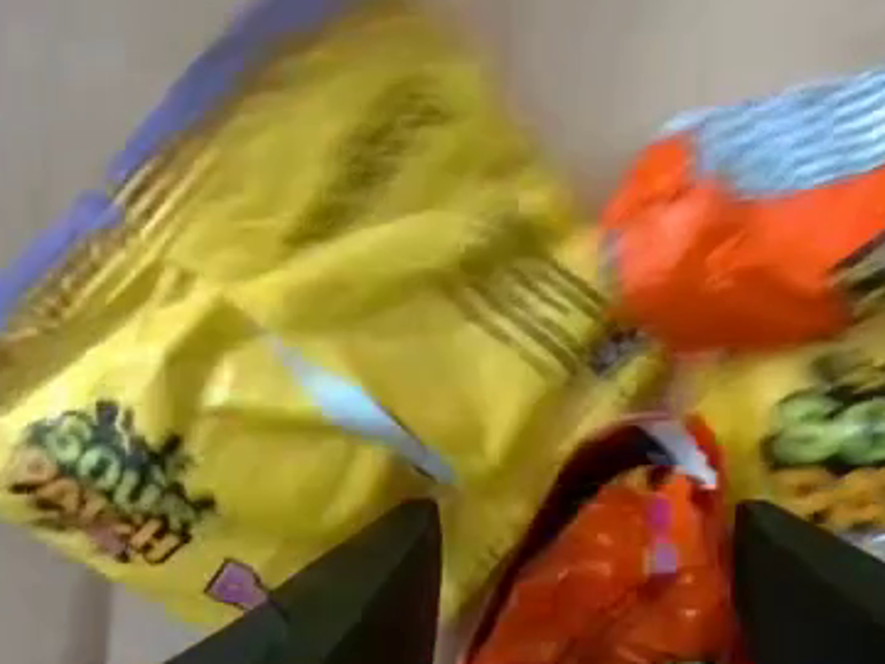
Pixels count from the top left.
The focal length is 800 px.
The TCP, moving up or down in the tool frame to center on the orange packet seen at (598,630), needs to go 0.9 centimeters down.
